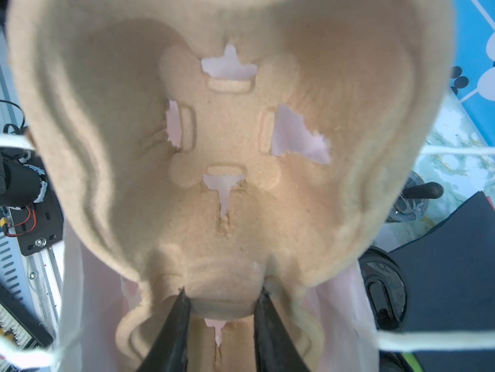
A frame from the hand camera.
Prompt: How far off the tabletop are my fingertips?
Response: 0.251 m.

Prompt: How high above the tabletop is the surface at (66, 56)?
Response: 0.308 m.

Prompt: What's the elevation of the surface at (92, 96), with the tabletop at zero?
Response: 0.301 m.

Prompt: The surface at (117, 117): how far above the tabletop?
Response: 0.294 m.

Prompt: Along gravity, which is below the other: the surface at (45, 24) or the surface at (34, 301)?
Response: The surface at (34, 301).

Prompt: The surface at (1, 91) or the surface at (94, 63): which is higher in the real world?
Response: The surface at (94, 63).

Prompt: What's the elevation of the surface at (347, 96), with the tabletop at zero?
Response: 0.297 m.

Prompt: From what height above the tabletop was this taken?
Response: 0.352 m.

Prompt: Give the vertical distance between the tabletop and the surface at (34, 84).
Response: 0.309 m.

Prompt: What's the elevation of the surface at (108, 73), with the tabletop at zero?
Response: 0.300 m.

